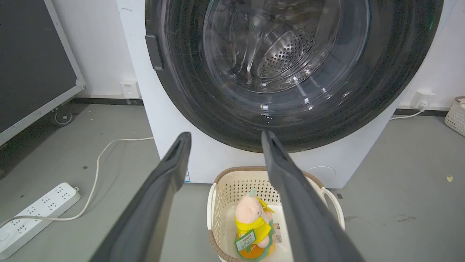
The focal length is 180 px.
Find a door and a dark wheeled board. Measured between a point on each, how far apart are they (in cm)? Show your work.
Door: pixel (189, 91), depth: about 35.9 cm
Dark wheeled board: pixel (33, 65), depth: about 68.3 cm
Difference across the image: about 75.1 cm
Depth difference = 68.3 - 35.9 = 32.4 cm
Straight-line distance = sqrt(difference across the image^2 + depth difference^2) = sqrt(75.1^2 + 32.4^2) = 81.8 cm
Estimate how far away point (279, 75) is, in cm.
41.0
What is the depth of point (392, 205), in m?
0.576
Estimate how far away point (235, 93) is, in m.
0.420
